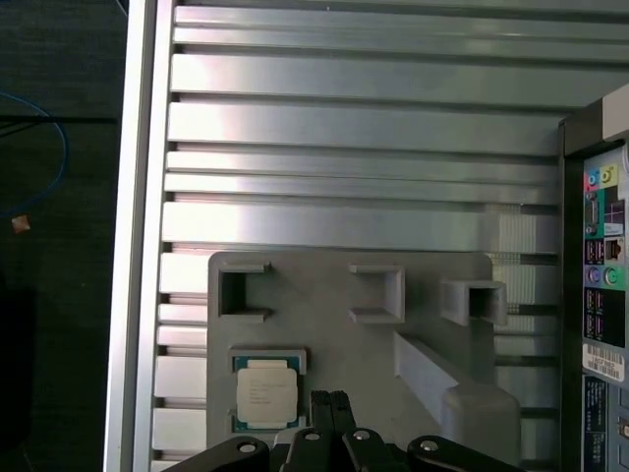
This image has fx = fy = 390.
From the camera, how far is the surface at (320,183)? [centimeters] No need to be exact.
about 31 centimeters
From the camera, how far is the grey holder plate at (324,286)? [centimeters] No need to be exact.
about 30 centimeters
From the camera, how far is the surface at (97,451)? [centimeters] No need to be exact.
about 114 centimeters
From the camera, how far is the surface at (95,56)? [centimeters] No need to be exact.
about 119 centimeters
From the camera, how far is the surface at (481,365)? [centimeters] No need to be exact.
about 29 centimeters
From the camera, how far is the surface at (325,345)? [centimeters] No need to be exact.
about 29 centimeters
